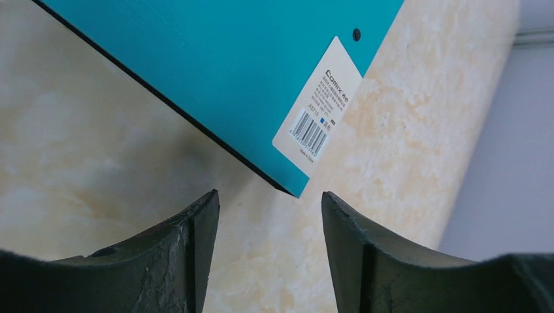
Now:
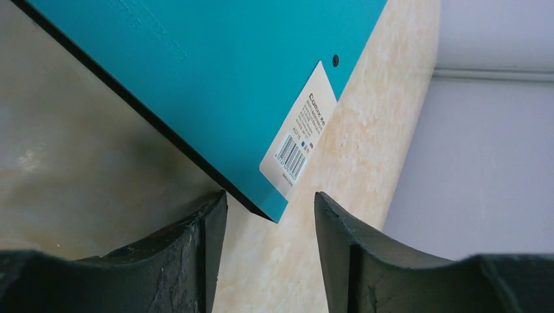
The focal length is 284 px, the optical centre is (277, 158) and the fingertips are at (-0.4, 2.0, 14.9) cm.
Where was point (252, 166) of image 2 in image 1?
[265, 142]
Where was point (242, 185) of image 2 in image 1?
[259, 162]
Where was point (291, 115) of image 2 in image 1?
[305, 92]
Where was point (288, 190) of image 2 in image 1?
[308, 166]
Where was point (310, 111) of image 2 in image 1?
[328, 87]
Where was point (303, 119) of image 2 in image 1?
[321, 96]
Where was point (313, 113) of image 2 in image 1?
[332, 90]
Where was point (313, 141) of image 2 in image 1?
[335, 117]
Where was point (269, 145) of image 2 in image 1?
[282, 122]
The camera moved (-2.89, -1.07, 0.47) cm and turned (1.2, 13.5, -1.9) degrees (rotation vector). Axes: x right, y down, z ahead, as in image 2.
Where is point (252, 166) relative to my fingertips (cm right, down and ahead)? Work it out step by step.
Match in image 1: (265, 142)
Lens distortion: small
Corrected for the turn = (265, 142) rotated by (-1.2, -13.5, 1.9) degrees = (197, 146)
Parallax in x = 197 - 252 = -55 px
Pixels from centre = 197 - 277 = -80 px
Depth = (focal length * move right - pixels from centre * move ahead) / parallax = (284 * (-2.89) - (-80) * 0.47) / (-55) = (-820.76 - (-37.6)) / (-55) = -783.16 / (-55) = 14.2 cm
Right of the camera = (x - centre x) * depth / focal length = (252 - 277) * 14.2 / 284 = -1.2 cm
Down from the camera = (y - centre y) * depth / focal length = (166 - 158) * 14.2 / 284 = 0.4 cm
From the fingertips = (right, down, depth) - fingertips = (-1.2, 0.4, 14.2) - (-0.4, 2.0, 14.9) = (-0.8, -1.6, -0.7) cm
Between the fingers? maybe
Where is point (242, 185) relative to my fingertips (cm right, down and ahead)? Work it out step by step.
Match in image 1: (259, 162)
Lens distortion: small
Corrected for the turn = (259, 162) rotated by (-1.2, -13.5, 1.9) degrees = (189, 167)
Parallax in x = 189 - 242 = -53 px
Pixels from centre = 189 - 277 = -88 px
Depth = (focal length * move right - pixels from centre * move ahead) / parallax = (284 * (-2.89) - (-88) * 0.47) / (-53) = (-820.76 - (-41.36)) / (-53) = -779.4 / (-53) = 14.7 cm
Right of the camera = (x - centre x) * depth / focal length = (242 - 277) * 14.7 / 284 = -1.8 cm
Down from the camera = (y - centre y) * depth / focal length = (185 - 158) * 14.7 / 284 = 1.4 cm
From the fingertips = (right, down, depth) - fingertips = (-1.8, 1.4, 14.7) - (-0.4, 2.0, 14.9) = (-1.4, -0.6, -0.2) cm
Between the fingers? yes
